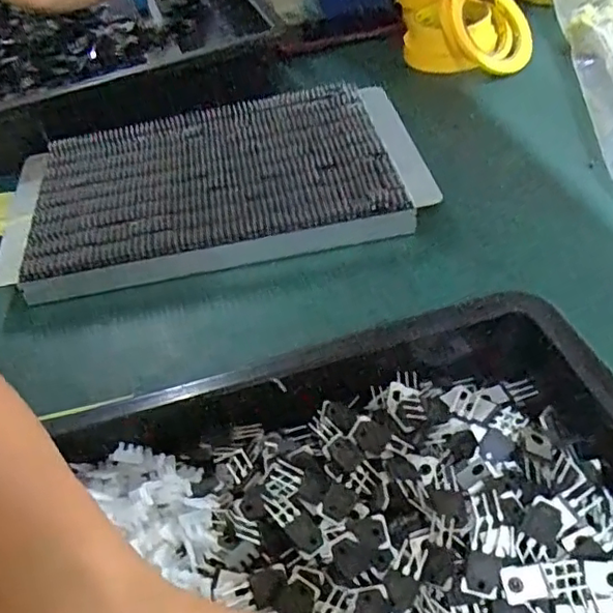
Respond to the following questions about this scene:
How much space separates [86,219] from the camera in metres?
0.545

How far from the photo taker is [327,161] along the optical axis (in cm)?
57.7

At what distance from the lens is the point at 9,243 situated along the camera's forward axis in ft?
1.779

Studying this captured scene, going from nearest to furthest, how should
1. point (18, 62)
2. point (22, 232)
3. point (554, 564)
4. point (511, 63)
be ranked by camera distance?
point (554, 564), point (22, 232), point (511, 63), point (18, 62)

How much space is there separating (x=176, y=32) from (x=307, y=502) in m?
0.780

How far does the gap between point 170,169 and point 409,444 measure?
0.375m

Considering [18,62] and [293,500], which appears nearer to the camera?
[293,500]

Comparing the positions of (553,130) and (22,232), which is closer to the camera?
(22,232)

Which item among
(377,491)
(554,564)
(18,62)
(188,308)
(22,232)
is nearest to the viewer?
(554,564)

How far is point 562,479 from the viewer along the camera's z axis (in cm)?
31.0

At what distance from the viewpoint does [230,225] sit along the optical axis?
52.1 cm

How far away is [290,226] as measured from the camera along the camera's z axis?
0.506 metres

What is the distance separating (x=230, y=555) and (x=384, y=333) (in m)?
0.143

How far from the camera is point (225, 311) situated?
49.4 cm

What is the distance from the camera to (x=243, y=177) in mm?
576

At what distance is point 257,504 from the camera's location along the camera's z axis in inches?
12.16

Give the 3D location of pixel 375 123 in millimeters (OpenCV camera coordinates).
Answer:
(63, -171, 606)

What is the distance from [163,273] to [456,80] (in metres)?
0.416

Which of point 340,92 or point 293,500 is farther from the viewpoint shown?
point 340,92

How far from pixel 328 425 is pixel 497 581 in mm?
109

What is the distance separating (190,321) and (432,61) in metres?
0.444

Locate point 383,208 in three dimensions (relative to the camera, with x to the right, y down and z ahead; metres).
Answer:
(0.061, -0.078, 0.516)

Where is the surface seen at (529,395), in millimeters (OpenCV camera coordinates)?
(127, 52, 362)
